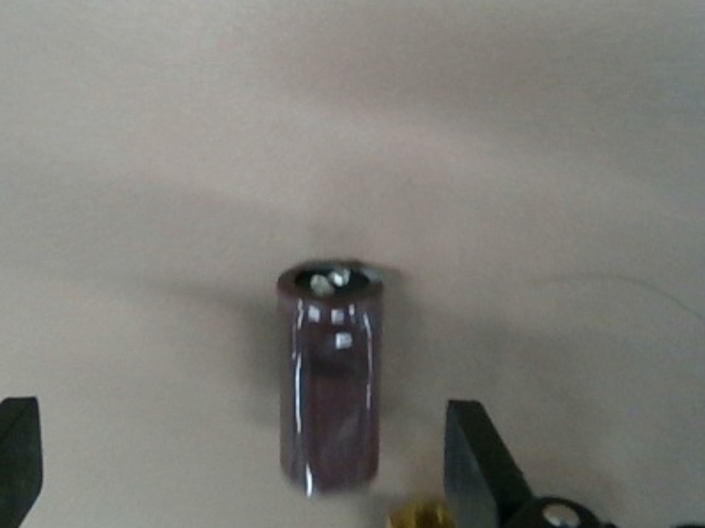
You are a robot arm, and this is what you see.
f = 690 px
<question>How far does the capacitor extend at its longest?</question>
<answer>close to 6.5 centimeters</answer>
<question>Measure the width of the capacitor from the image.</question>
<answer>Close to 2.7 centimeters.</answer>
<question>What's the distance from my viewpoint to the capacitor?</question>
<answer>I'd say 18.8 centimeters.</answer>
